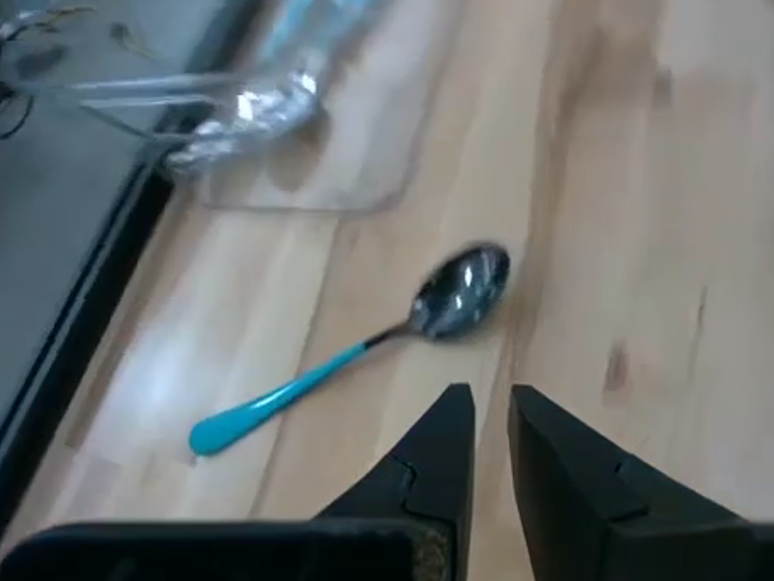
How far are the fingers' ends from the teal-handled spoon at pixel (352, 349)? ~14.8cm
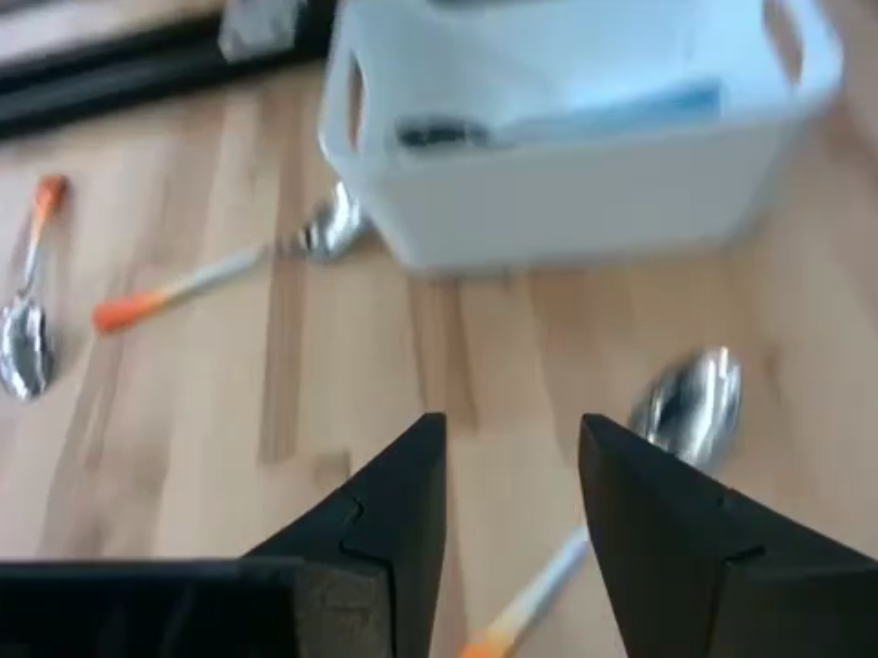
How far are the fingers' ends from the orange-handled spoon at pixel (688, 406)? ~13.1cm
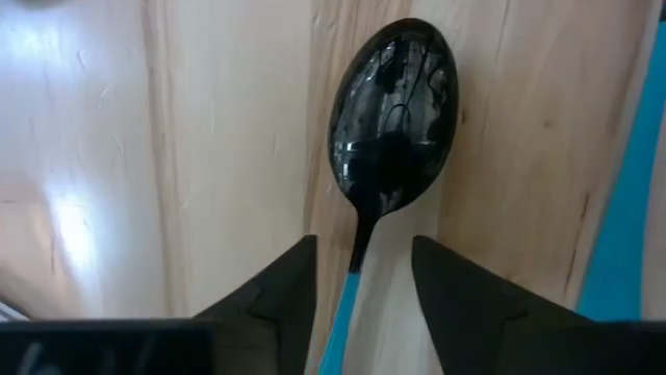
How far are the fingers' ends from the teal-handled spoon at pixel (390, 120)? ~4.5cm
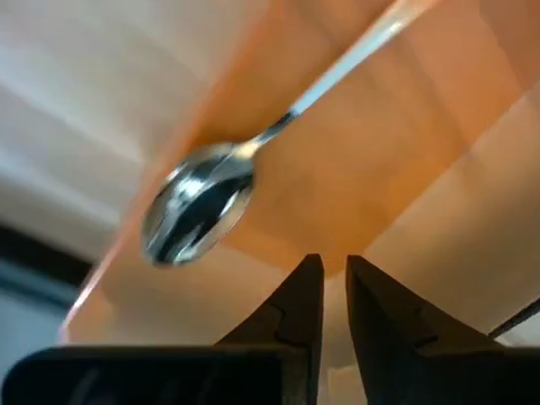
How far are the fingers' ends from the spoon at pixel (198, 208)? ~5.6cm
